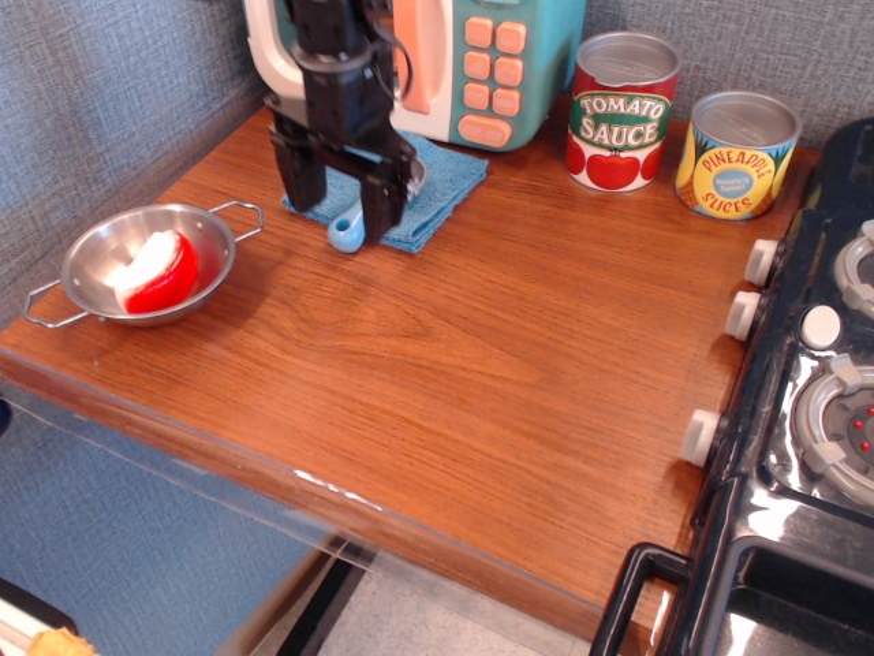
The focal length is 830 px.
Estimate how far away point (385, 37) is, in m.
0.438
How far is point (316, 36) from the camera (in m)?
0.412
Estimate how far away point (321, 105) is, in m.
0.441
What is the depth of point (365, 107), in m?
0.449
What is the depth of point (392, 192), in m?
0.460
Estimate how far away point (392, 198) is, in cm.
46.3
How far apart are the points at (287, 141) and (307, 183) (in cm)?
3.4
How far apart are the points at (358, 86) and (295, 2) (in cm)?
5.4
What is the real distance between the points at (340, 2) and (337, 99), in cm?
5.1
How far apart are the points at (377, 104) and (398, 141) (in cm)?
2.8
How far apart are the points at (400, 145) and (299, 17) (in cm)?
8.2
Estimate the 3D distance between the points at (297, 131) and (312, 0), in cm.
9.5
